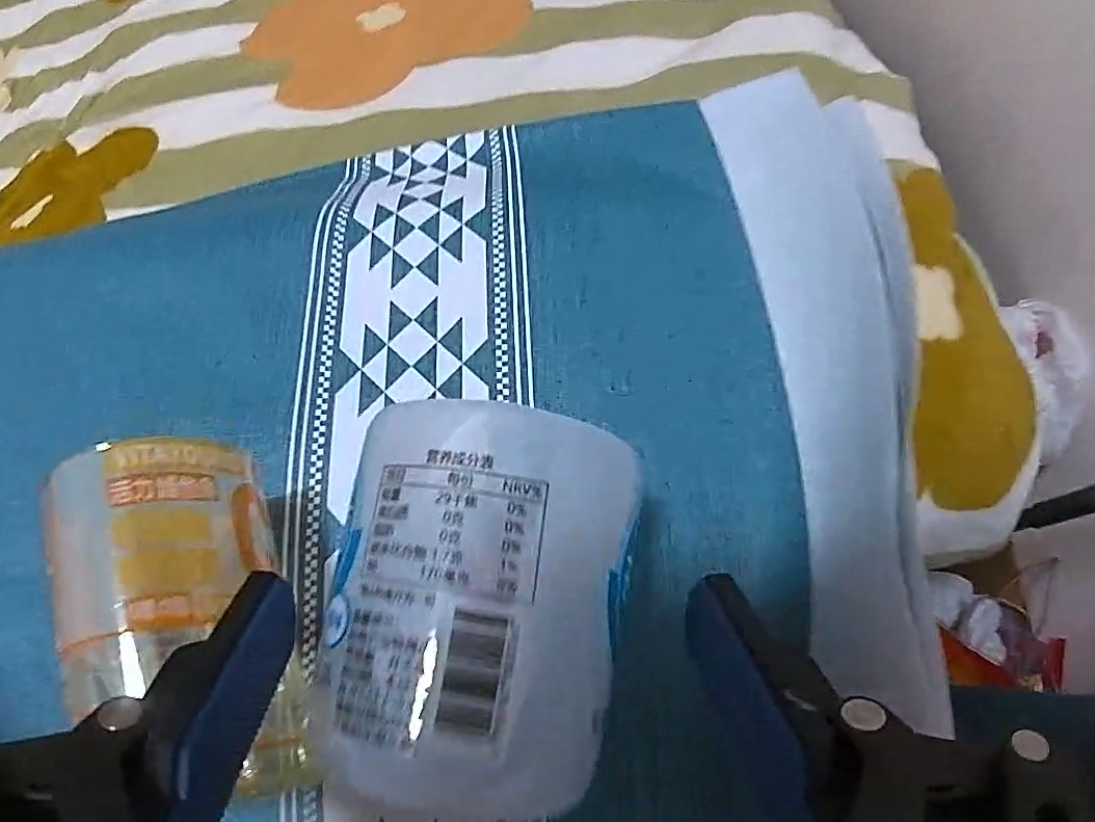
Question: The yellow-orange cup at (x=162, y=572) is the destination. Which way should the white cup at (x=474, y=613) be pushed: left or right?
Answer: left

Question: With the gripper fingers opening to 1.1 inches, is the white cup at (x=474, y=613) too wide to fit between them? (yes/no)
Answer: yes

